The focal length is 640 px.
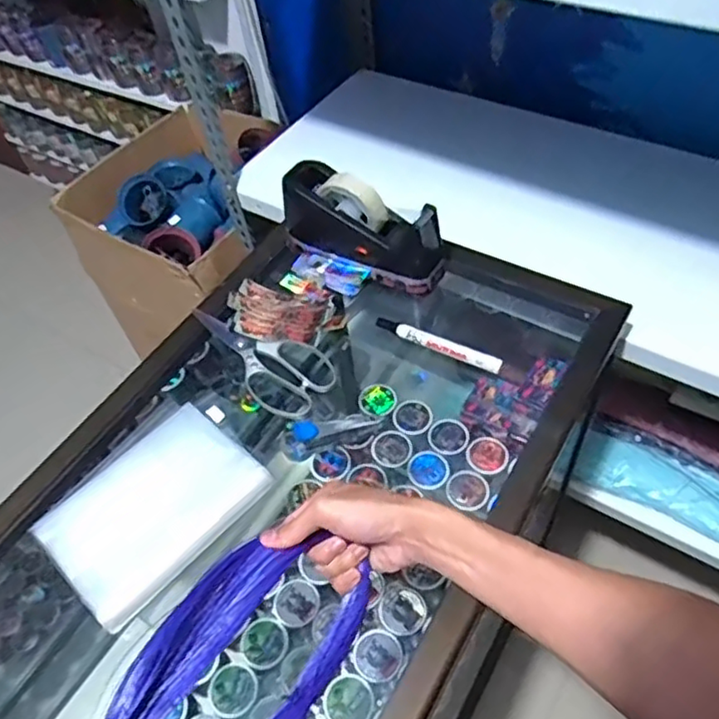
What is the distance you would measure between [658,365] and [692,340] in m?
0.19

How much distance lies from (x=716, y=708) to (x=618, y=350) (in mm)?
497

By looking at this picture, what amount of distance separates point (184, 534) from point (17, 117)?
1794 mm

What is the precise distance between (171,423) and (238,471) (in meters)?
0.09

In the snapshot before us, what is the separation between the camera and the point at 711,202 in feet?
3.45

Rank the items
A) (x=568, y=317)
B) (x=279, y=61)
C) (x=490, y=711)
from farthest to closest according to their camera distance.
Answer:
1. (x=490, y=711)
2. (x=279, y=61)
3. (x=568, y=317)

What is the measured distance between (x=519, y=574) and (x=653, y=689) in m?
0.10

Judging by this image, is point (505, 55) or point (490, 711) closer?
point (505, 55)

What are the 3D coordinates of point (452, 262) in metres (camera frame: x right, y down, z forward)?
(0.115, -0.119, 0.783)

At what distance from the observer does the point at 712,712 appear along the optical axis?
0.35m

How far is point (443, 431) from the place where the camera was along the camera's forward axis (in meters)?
0.89

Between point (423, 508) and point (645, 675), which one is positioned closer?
point (645, 675)

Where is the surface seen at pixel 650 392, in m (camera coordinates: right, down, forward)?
(0.504, 0.057, 1.105)

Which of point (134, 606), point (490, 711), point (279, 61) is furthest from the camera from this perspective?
point (490, 711)

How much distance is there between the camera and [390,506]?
0.48 meters

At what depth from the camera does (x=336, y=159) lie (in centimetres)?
107.4

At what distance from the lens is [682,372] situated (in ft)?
2.48

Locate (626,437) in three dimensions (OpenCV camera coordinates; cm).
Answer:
(45.6, 13.4, 109.1)

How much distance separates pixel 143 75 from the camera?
142.2 centimetres

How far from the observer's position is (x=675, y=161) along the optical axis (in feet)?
3.29

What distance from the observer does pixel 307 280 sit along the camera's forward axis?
77.2cm

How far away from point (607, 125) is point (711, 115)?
154mm

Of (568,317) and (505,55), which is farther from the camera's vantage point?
(505,55)
